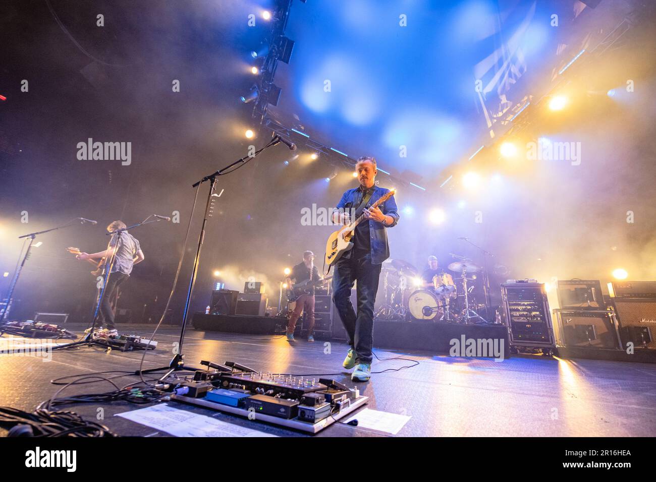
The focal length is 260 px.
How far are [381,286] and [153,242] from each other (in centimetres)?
738

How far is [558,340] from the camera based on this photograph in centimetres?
579

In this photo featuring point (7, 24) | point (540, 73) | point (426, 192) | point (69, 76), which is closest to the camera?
point (7, 24)

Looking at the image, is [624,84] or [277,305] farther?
[277,305]

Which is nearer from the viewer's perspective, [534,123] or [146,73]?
[146,73]

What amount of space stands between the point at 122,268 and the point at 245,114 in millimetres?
5004

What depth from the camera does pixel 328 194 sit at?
11.4m

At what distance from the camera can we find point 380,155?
31.3 feet

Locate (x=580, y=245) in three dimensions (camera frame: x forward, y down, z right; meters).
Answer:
(7.56, 0.14, 7.34)

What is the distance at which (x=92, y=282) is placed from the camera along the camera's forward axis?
22.5 ft

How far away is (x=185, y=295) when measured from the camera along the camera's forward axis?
8.66m

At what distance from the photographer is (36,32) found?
4293 millimetres

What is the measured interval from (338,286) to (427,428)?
145 cm

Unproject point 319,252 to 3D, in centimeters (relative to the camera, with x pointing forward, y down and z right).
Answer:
(1155, 53, -37)

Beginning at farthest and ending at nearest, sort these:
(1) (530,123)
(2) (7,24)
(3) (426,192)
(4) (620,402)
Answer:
1. (3) (426,192)
2. (1) (530,123)
3. (2) (7,24)
4. (4) (620,402)

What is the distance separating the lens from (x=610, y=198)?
6934mm

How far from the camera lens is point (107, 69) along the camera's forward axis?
5.08 metres

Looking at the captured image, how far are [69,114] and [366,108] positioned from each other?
6934mm

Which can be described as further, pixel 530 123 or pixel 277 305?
pixel 277 305

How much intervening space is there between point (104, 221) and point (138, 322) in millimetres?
3146

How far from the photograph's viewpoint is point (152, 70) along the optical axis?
5.38m

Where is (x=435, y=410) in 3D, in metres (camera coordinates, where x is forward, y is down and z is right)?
(1.34, 0.88, 0.56)

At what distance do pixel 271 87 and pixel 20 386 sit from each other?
7.30 m
